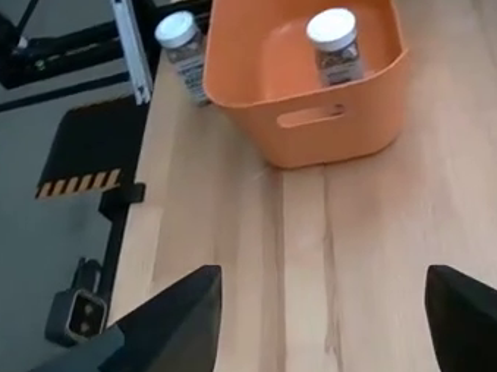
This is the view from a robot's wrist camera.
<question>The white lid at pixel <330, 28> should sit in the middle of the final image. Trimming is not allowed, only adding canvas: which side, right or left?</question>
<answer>Right.</answer>
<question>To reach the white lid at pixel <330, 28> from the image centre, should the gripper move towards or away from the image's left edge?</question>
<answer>Away from.</answer>
